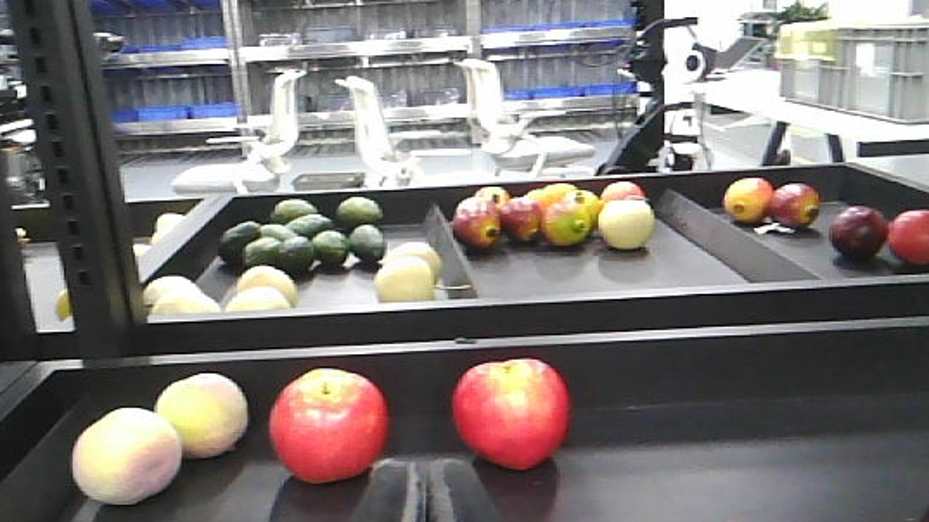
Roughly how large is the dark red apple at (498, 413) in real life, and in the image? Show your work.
True size: about 9.5 cm
Endpoints: (454, 413), (568, 413)
Size in the image = 568 - 454 = 114 px
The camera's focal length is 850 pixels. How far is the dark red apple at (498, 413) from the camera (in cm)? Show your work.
Distance from the camera = focal length * true size / size in the image = 850 * 9.5 / 114 = 70.8 cm
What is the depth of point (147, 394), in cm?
82.5
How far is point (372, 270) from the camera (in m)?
1.319
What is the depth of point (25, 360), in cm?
89.3
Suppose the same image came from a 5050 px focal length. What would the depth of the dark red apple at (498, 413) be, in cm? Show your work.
Distance from the camera = focal length * true size / size in the image = 5050 * 9.5 / 114 = 420.8 cm
